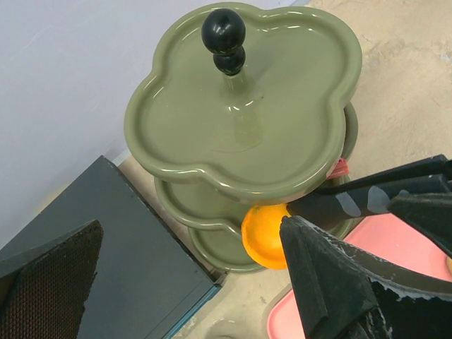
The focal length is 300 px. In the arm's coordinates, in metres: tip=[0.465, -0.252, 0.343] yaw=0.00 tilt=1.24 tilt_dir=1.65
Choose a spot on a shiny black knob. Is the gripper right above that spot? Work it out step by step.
Shiny black knob: pixel (223, 28)
Where the gripper would land: (258, 275)
Gap right in the image ≈ 0.016 m, ignoring height (the point only appears left of the landing spot because of the viewpoint)
Gap up in the image ≈ 0.125 m
Image right, in the arm's axes = (cos(yaw), sin(yaw)) = (cos(0.00), sin(0.00)) = (1.000, 0.000)
Image up, in the arm's axes = (-sin(yaw), cos(yaw)) = (0.000, 1.000)
Move = gap right × image right + gap up × image up = 0.016 × (1.000, 0.000) + 0.125 × (0.000, 1.000) = (0.016, 0.125) m
Goal = tip + move = (0.465, -0.252) + (0.016, 0.125) = (0.481, -0.127) m
Length of the move = √(0.016² + 0.125²) = 0.126 m
Lined up (within 0.02 m)? 0.126 ≥ 0.02, so no
